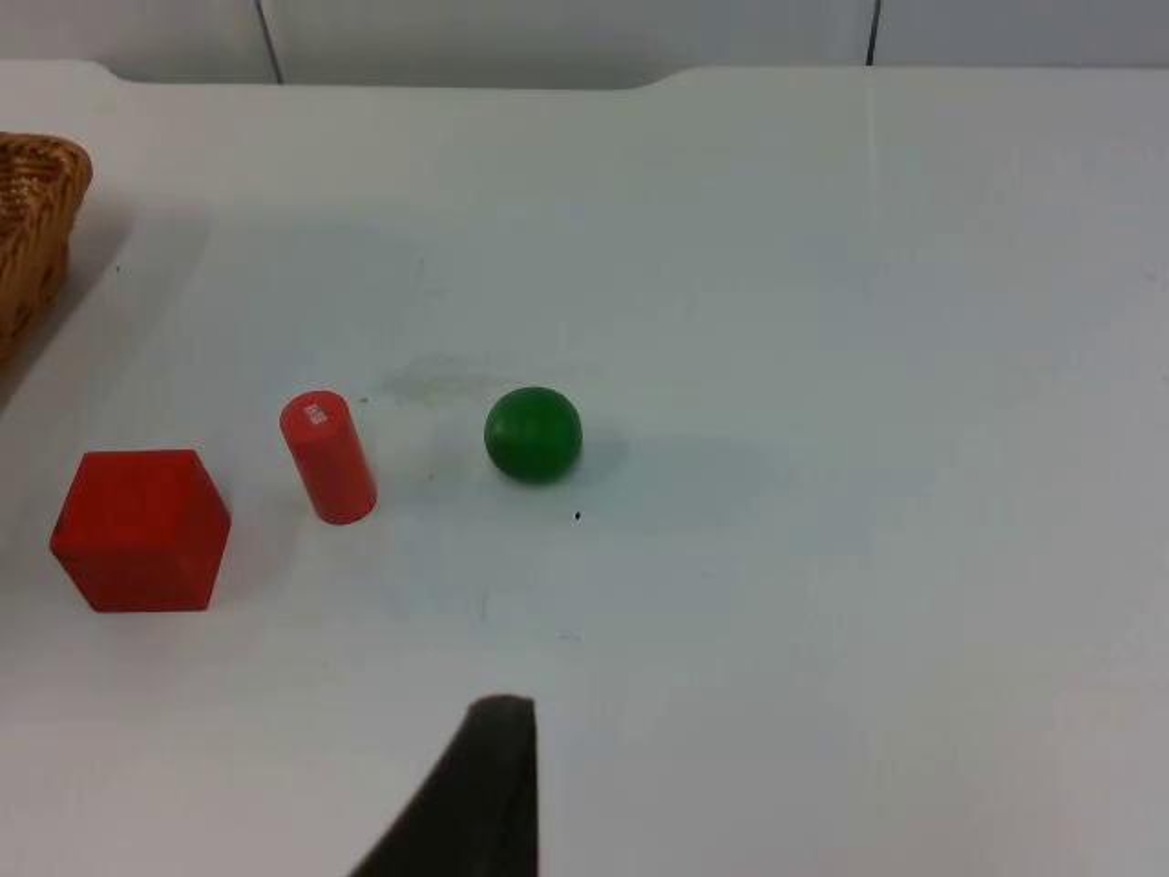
Operator: Estimate the green ball's real width, not how big it looks in the image. (Unit: mm)
Robot: 44 mm.
Operator: I'm about to grab the red cube. How wide is it (mm)?
Robot: 72 mm.
Operator: need width of the red cylinder
(Unit: mm)
Robot: 28 mm.
